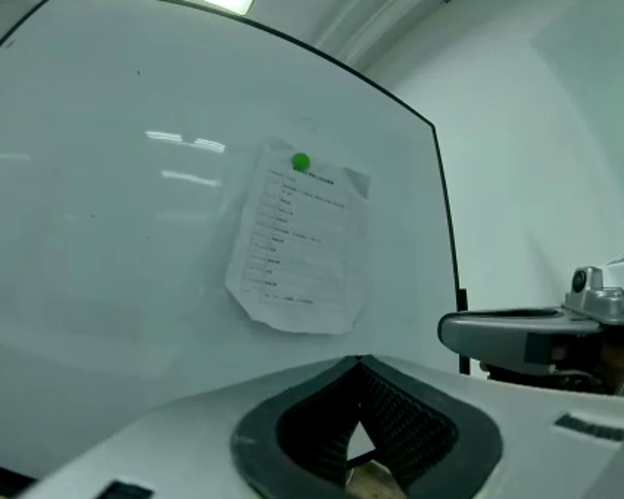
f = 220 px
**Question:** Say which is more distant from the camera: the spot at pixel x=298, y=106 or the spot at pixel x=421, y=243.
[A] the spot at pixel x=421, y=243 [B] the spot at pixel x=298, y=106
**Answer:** A

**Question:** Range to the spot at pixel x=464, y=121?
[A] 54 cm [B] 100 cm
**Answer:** B

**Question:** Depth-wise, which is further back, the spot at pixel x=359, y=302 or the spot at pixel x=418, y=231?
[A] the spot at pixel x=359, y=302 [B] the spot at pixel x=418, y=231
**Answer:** B

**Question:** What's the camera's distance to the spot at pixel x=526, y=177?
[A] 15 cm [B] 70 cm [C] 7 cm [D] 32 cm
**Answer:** B

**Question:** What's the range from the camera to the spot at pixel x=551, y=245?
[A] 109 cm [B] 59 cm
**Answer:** B

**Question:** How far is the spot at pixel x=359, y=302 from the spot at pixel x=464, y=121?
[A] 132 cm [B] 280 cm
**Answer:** A

